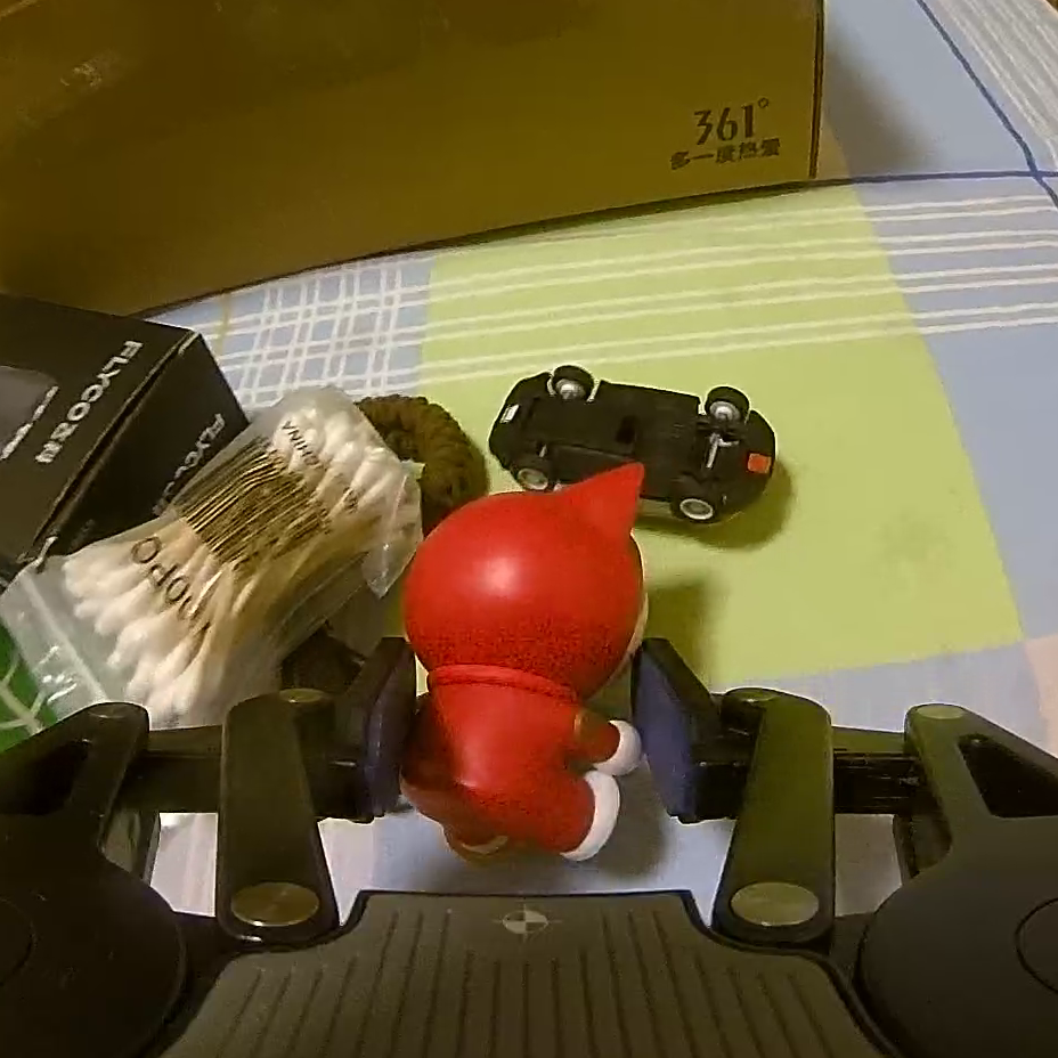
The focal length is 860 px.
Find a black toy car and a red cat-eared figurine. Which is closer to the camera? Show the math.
Black toy car: pixel (560, 430), depth ≈ 20.1 cm
Red cat-eared figurine: pixel (528, 589), depth ≈ 12.8 cm
Depths: 12.8 < 20.1
Answer: red cat-eared figurine
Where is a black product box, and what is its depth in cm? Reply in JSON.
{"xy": [34, 430], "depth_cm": 20.2}
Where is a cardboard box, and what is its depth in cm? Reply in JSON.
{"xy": [408, 8], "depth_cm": 20.8}
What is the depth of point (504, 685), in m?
0.126
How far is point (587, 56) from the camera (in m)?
0.226
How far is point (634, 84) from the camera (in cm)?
23.5
